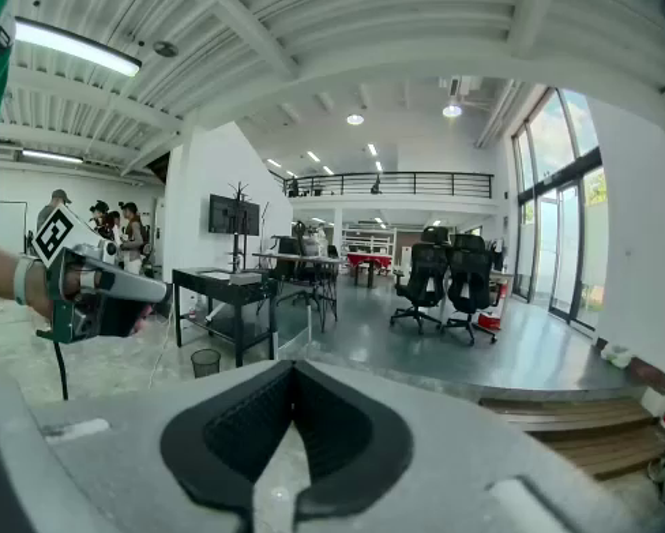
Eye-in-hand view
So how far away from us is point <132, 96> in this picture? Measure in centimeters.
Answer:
120.1
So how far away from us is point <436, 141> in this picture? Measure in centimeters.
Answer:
610.3
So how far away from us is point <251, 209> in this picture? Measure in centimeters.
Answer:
388.9
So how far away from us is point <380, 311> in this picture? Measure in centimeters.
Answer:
295.4
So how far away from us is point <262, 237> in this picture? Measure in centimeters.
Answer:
458.5
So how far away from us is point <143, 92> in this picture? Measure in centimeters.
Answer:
121.2
